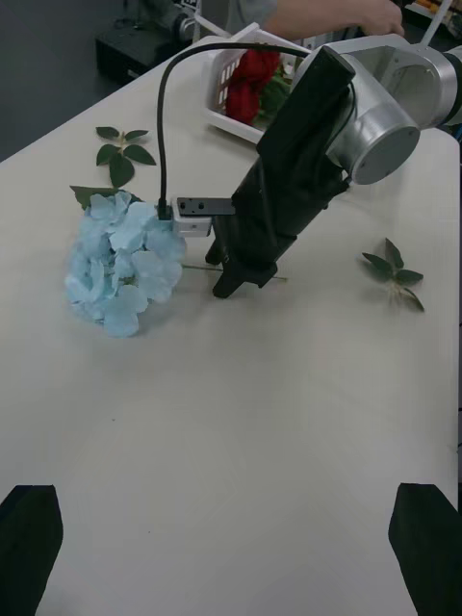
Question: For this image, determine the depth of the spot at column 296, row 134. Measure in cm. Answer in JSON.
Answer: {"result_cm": 32.4}

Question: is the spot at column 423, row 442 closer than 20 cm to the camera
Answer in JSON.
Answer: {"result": false}

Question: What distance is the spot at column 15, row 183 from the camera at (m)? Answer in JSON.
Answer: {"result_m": 0.538}

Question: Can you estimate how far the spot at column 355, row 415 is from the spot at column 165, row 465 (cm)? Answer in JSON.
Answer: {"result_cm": 22.6}

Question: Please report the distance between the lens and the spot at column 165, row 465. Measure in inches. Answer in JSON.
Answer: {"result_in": 14.4}

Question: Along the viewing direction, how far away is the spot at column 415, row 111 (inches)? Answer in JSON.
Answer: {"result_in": 14.3}

